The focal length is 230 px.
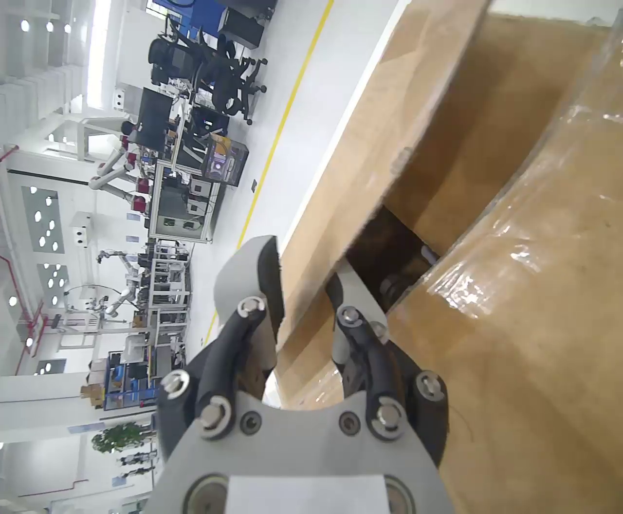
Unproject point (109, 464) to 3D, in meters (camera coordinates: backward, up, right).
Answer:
(-4.358, -4.267, -4.027)

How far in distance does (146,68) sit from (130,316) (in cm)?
507.3

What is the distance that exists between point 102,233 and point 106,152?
1.786 meters

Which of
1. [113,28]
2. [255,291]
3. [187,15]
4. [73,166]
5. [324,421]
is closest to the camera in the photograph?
[324,421]

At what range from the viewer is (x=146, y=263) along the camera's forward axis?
187.71 inches

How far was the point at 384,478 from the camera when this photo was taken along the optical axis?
52mm

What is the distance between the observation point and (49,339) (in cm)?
441.4

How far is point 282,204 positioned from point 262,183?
1.668 feet

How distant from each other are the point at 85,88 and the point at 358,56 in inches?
249.58

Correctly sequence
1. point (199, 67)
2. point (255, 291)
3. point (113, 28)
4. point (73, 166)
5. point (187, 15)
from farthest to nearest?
point (73, 166), point (113, 28), point (187, 15), point (199, 67), point (255, 291)

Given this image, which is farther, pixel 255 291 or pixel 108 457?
pixel 108 457

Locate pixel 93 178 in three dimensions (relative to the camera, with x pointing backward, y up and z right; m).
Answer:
(-2.990, 1.093, -2.843)

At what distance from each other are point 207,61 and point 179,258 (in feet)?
13.162

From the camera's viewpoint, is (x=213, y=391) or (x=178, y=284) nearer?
(x=213, y=391)

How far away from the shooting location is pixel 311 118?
5.463 feet

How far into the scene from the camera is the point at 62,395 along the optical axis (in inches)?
154.77

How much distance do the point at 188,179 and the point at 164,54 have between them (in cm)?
153.6

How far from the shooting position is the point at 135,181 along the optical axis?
3502 millimetres

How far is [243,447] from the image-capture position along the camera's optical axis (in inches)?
2.20

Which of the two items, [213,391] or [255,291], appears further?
[255,291]

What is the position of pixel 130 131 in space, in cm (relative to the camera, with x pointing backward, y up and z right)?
(-304.9, 174.8, -237.2)

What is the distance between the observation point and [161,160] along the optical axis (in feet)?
9.111

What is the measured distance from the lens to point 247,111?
2648 mm
